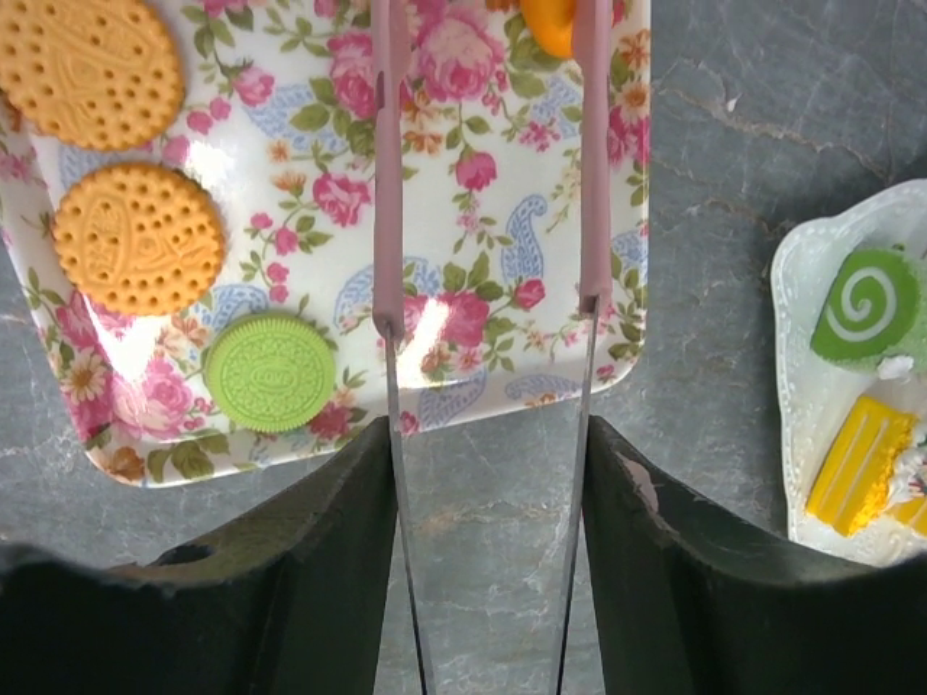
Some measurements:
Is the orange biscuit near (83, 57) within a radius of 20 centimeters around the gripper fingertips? yep
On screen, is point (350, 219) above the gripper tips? yep
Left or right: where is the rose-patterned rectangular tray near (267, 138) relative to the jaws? left
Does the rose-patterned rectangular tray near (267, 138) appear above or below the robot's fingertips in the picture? above
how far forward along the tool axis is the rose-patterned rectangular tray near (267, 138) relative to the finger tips approximately 10.3 centimeters
